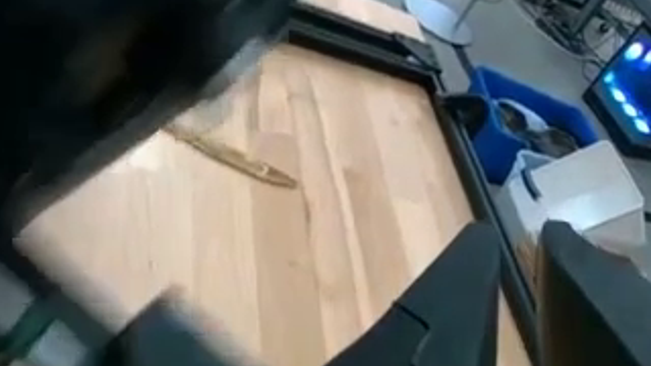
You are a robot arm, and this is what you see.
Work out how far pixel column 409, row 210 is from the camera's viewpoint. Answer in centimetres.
63.7 centimeters
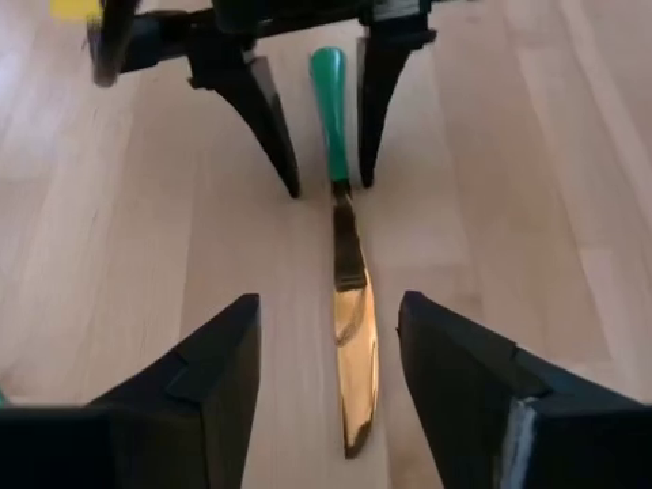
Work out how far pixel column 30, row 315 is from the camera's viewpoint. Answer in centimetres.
21.4 centimeters
